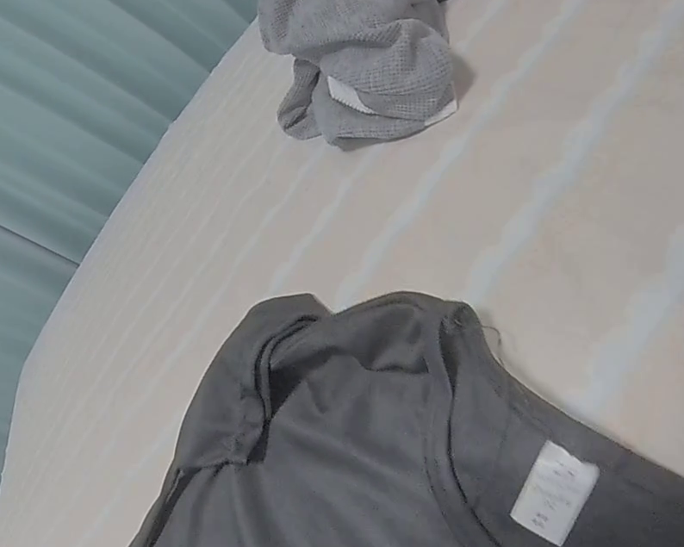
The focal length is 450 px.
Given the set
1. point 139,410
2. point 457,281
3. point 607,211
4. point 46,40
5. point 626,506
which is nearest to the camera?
point 626,506

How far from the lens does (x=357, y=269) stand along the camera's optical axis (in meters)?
0.285

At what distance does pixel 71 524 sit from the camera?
392mm

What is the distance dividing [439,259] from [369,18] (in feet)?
0.605

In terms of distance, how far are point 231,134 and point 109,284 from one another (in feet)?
1.145

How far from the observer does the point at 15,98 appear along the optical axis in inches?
44.60

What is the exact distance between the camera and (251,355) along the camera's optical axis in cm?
24.7

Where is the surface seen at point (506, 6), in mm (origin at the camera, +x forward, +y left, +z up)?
(331, -130, 213)

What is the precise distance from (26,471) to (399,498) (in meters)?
0.812

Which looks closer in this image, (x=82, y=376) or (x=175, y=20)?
(x=82, y=376)

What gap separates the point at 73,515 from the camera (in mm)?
402

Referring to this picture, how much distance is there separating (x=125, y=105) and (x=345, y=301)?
134.0cm

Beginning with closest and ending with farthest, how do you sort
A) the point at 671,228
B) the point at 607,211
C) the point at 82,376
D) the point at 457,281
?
the point at 671,228
the point at 607,211
the point at 457,281
the point at 82,376

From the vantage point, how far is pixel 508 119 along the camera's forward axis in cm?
26.4

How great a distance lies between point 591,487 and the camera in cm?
13.1

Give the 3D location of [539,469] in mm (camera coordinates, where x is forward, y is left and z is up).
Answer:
(143, -72, -66)

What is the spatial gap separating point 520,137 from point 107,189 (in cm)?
144.2

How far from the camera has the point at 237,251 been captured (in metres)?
0.418

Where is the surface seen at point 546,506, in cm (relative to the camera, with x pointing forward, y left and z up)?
(13.6, -7.4, -7.8)

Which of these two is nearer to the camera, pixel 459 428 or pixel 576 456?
pixel 576 456

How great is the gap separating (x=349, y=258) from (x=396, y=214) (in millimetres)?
41

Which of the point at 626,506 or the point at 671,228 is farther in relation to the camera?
the point at 671,228

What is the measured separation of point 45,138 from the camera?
4.013ft
